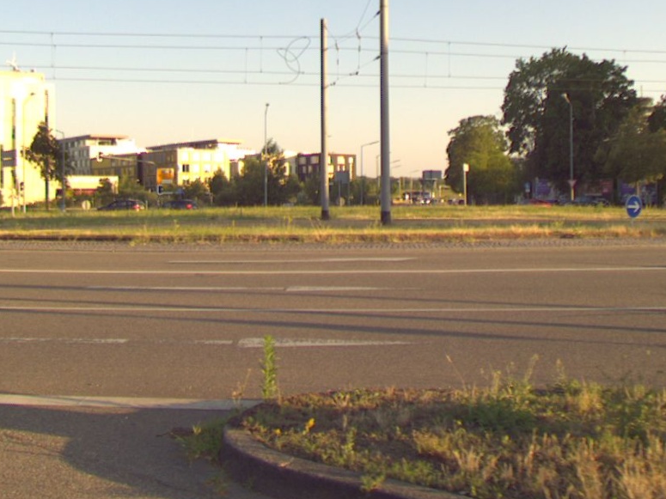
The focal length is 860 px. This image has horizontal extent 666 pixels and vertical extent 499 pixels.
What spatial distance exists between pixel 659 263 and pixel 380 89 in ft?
48.5

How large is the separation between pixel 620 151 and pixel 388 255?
197 ft

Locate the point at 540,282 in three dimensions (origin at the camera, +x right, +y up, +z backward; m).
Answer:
(3.04, -0.47, -12.84)

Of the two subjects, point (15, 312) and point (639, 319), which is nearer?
point (639, 319)

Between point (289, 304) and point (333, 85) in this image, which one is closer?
point (289, 304)

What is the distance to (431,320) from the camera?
9.56m

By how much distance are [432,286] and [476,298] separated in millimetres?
1419

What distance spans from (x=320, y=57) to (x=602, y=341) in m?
30.3

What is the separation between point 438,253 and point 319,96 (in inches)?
801

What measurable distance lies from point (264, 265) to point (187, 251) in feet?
12.3

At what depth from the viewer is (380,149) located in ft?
94.3

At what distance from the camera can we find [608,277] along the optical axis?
44.1 ft

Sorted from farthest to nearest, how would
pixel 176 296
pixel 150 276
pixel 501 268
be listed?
pixel 501 268 > pixel 150 276 > pixel 176 296

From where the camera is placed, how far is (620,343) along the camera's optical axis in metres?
8.29

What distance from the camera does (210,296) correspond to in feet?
37.8

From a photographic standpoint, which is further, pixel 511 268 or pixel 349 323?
pixel 511 268

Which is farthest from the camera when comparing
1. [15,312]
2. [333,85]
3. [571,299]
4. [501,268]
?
[333,85]

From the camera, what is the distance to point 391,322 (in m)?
9.33

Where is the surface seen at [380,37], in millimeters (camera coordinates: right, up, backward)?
(1568, 6984, -28655)

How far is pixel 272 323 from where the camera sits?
914 centimetres

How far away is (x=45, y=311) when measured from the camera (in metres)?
10.2

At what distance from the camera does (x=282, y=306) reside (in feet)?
34.4

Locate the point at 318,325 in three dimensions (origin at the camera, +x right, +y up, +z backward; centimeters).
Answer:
(-17, -77, -916)
